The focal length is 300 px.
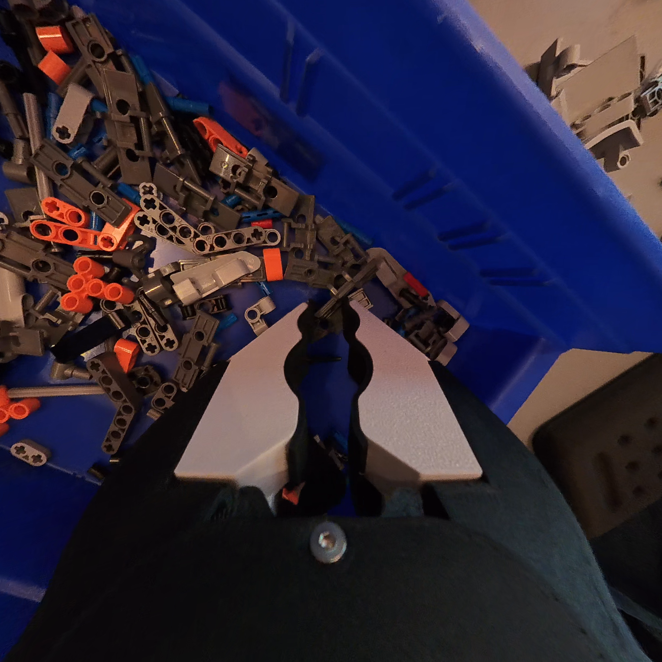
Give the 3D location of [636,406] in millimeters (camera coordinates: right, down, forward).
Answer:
(203, 50, 198)

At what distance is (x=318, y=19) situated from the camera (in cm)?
6.5

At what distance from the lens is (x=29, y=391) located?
0.135 meters

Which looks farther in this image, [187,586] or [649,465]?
[649,465]

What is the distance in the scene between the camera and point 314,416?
171 mm

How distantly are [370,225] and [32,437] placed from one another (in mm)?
190

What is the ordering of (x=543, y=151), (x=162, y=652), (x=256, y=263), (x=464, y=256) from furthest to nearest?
(x=256, y=263)
(x=464, y=256)
(x=543, y=151)
(x=162, y=652)

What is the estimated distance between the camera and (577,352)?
0.201 m

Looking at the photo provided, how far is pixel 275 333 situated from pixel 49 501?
134 millimetres

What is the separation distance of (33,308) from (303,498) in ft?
0.520

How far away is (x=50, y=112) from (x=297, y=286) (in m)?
0.117

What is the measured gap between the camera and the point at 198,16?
0.085 m

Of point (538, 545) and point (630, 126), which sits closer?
point (538, 545)

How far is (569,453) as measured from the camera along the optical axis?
0.196 meters

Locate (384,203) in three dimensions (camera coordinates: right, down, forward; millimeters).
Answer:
(20, -48, 113)

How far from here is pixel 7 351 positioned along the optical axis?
4.94 inches

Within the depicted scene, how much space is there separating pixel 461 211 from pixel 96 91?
5.93 inches

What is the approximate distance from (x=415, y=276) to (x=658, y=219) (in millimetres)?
174

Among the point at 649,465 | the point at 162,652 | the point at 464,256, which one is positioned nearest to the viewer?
the point at 162,652

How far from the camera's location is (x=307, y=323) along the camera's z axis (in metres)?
0.127

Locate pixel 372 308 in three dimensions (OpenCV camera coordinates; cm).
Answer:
(2.3, -1.3, 16.5)

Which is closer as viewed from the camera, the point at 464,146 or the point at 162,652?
the point at 162,652

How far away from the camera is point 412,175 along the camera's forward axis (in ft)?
0.297
